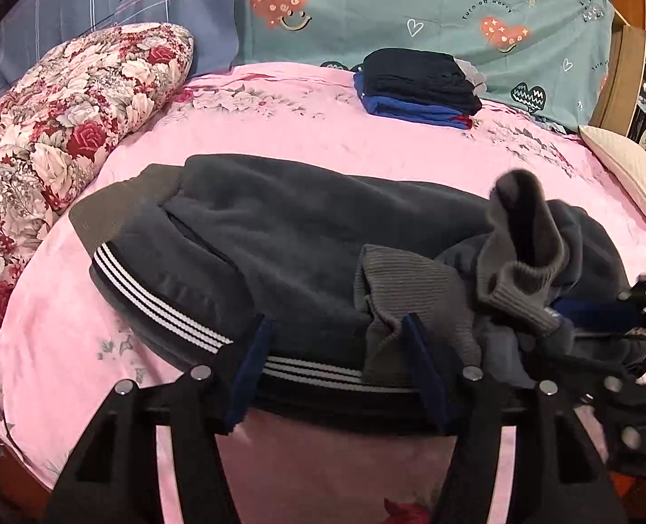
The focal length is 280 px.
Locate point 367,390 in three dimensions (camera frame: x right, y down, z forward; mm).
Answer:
(18, 54, 106)

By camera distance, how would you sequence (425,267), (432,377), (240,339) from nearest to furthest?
(432,377), (240,339), (425,267)

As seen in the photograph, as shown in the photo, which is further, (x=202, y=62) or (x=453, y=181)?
(x=202, y=62)

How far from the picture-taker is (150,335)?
4.45 inches

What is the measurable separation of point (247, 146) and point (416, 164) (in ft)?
0.696

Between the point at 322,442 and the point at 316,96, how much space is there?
52.2 cm

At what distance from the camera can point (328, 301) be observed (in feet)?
0.414

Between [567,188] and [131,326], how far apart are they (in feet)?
1.970

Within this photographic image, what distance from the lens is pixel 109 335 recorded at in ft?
0.439

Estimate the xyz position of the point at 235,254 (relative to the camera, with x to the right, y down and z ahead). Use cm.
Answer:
(-4.4, -0.4, 13.4)

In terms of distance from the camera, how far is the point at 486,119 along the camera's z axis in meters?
0.475

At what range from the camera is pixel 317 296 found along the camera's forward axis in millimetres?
128

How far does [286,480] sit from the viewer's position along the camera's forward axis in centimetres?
9.2

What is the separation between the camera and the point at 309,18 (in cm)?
46.0

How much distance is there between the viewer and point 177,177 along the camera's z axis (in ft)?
0.543

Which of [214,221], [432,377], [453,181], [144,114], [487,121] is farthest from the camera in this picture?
[487,121]

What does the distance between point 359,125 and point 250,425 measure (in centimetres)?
39.3

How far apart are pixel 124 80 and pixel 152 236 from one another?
1.334 feet

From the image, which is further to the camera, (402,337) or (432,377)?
(402,337)

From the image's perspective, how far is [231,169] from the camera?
0.543ft

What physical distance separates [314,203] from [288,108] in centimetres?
33.3

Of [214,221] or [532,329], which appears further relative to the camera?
[214,221]

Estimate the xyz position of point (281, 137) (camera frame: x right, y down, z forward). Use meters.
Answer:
(-0.056, -0.164, 0.336)
